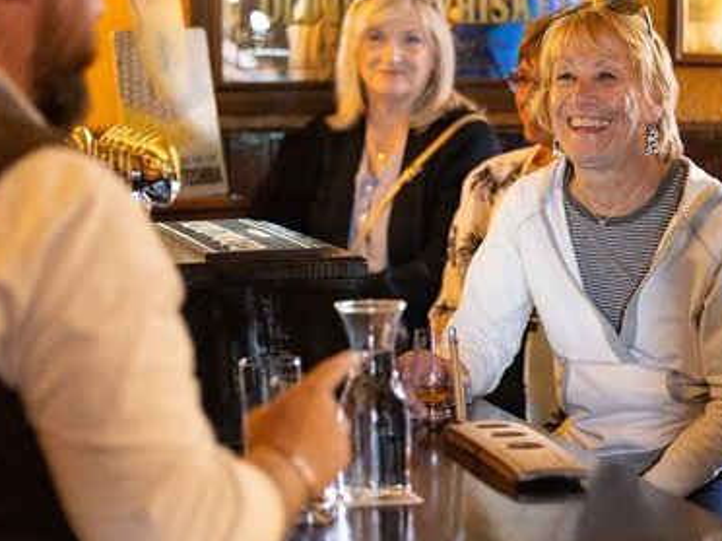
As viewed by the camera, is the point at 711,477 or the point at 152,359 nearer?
the point at 152,359

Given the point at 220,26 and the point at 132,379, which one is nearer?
the point at 132,379

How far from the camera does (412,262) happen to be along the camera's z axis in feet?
17.3

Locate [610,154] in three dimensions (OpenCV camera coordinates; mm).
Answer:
(481, -225, 3734)

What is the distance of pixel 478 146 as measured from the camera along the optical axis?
5.44 meters

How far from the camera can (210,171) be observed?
598 centimetres

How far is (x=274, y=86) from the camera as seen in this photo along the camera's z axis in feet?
20.3

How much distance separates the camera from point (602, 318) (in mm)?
3648

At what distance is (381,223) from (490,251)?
154cm

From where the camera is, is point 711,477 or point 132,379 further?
point 711,477

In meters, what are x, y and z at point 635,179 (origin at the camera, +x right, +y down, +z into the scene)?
(0.53, -0.18, 3.76)

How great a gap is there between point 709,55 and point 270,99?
1518 millimetres

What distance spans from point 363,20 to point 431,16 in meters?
0.20

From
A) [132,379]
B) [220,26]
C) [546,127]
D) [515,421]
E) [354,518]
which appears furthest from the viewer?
[220,26]

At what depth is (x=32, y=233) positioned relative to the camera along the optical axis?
5.57 feet

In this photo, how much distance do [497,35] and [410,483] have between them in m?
3.70

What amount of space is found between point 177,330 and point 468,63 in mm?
4735

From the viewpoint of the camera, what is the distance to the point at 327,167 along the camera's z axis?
18.7ft

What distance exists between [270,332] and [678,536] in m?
1.17

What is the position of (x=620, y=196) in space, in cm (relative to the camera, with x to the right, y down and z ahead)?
(50, -14, 377)

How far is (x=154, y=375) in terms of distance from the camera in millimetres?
1693

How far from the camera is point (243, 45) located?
6.17 meters

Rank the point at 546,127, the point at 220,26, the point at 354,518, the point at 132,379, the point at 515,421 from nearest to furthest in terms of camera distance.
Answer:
the point at 132,379 → the point at 354,518 → the point at 515,421 → the point at 546,127 → the point at 220,26
